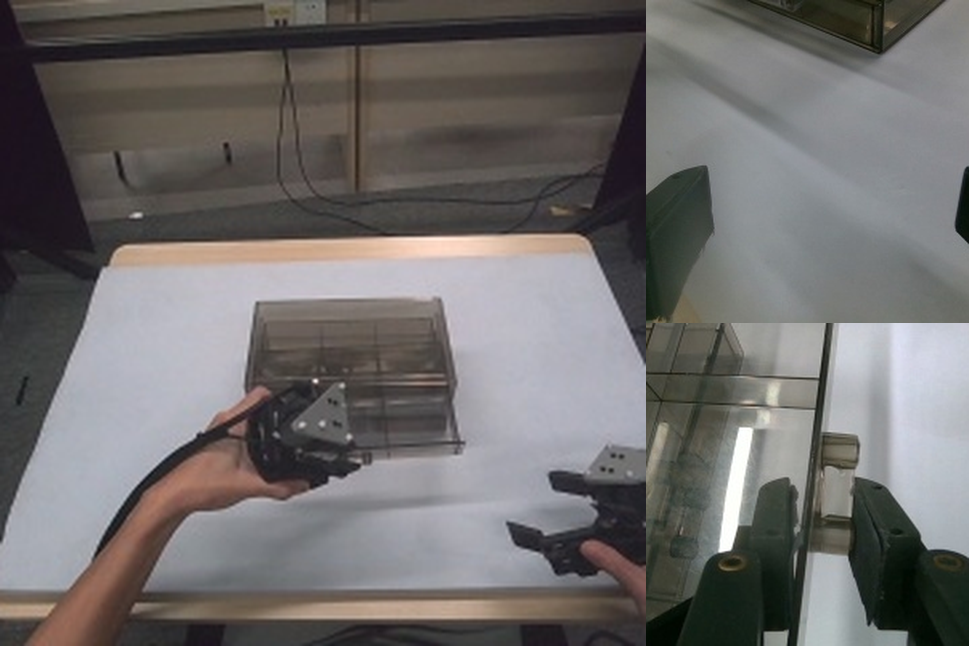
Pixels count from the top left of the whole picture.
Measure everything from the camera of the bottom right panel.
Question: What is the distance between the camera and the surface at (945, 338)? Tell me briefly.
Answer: The depth of the surface at (945, 338) is 21.8 cm.

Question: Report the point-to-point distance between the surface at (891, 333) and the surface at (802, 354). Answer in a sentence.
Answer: The actual distance between the surface at (891, 333) and the surface at (802, 354) is close to 5.7 cm.

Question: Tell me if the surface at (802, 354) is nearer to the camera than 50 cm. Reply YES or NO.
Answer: YES

